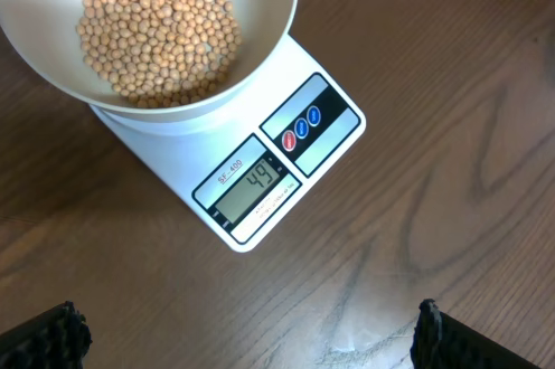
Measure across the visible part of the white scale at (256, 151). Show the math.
Actual size ≈ 14.9 cm
Opposite edges: (166, 183), (301, 48)
Size in the image = sqrt((301 - 166)^2 + (183 - 48)^2) = 191 px
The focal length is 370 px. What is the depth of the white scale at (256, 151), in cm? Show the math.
Depth = focal length * actual size / size in the image = 370 * 14.9 / 191 = 28.9 cm
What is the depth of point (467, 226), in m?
0.309
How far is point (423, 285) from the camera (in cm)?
29.8
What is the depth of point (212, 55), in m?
0.256
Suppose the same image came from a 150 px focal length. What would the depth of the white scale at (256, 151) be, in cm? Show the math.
Depth = focal length * actual size / size in the image = 150 * 14.9 / 191 = 11.7 cm
